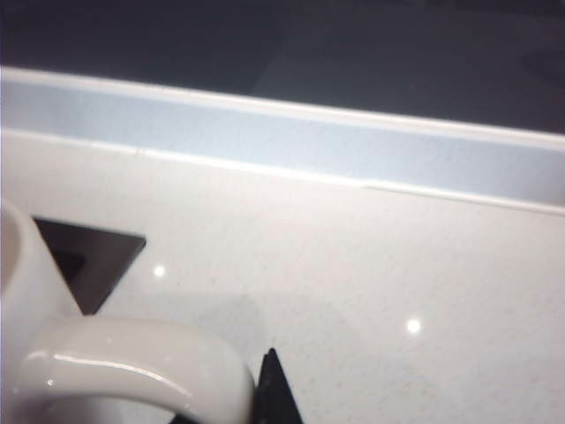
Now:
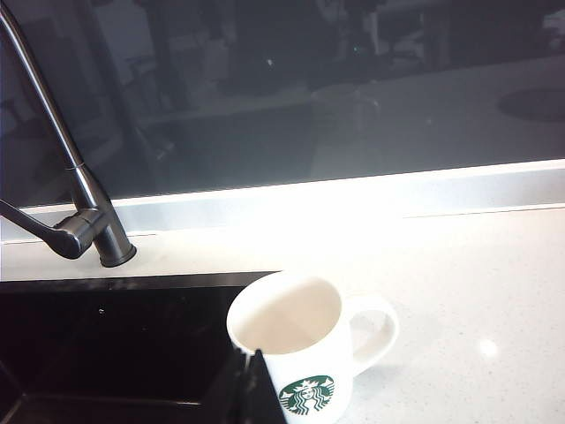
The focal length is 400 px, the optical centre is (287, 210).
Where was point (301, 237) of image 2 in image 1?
[199, 182]
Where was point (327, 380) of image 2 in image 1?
out of view
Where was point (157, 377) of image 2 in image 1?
out of view
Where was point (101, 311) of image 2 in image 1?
out of view
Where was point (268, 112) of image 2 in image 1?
out of view
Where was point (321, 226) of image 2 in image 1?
[237, 172]
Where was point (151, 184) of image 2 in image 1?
out of view
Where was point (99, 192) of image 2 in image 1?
out of view
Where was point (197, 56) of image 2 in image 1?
out of view
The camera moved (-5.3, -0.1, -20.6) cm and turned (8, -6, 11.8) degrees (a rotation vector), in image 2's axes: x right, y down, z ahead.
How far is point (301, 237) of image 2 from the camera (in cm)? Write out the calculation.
Match in image 1: (199, 182)
Lens distortion: small
Corrected for the turn = (199, 182) rotated by (-8, 6, -11.8) degrees = (244, 252)
Parallax in x = 244 - 301 = -57 px
Pixels from centre = 244 - 287 = -43 px
Depth = (focal length × move right - pixels from centre × move ahead) / parallax = (400 × (-5.3) - (-43) × (-20.6)) / (-57) = (-2120 - 885.8) / (-57) = -3005.8 / (-57) = 52.7 cm
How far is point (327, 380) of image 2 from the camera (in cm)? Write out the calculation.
Match in image 1: out of view, so can't triangulate
Depth by eye ≈ 27.2 cm
